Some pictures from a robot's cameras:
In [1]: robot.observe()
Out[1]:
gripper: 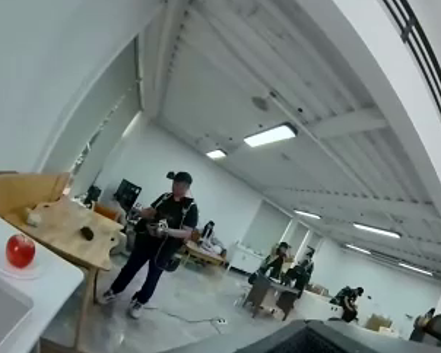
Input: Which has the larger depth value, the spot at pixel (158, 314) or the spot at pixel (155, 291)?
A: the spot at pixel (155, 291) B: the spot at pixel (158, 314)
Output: A
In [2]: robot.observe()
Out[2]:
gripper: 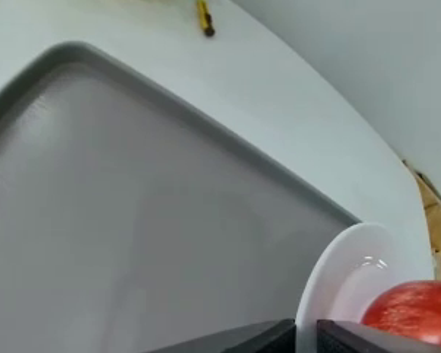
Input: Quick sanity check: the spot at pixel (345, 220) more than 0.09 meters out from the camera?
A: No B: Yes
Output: B
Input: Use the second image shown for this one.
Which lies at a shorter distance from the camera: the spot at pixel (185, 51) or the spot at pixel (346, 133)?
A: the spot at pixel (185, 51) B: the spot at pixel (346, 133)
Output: A
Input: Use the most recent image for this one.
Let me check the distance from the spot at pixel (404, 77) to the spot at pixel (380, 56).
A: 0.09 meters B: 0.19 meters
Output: A
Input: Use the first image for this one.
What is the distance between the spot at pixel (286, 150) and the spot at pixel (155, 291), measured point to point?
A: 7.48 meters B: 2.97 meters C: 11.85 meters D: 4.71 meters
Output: B
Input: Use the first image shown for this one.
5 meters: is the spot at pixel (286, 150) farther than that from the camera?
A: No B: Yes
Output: A
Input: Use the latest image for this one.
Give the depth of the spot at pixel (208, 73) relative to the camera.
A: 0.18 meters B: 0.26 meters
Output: B
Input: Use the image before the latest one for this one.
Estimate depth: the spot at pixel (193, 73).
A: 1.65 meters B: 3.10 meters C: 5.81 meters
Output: B
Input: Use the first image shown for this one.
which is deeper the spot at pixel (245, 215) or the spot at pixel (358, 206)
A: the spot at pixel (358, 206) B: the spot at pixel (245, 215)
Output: B
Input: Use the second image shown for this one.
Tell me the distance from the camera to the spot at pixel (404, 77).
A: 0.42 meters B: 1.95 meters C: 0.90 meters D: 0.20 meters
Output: A
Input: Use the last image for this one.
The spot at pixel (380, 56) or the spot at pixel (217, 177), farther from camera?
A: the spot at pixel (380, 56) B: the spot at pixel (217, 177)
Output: A
